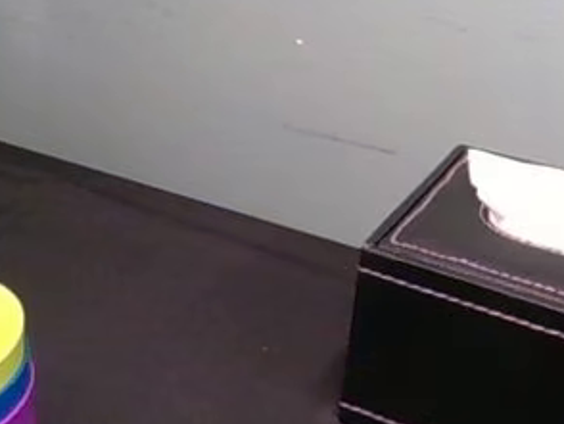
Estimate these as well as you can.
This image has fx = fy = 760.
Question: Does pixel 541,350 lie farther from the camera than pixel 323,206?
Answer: no

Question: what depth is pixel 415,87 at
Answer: roughly 27 in

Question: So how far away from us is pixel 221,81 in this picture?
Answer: roughly 31 in

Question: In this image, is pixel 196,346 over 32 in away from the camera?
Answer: no

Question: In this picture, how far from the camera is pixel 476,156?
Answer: roughly 13 in

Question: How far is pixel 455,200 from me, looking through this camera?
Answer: roughly 13 in

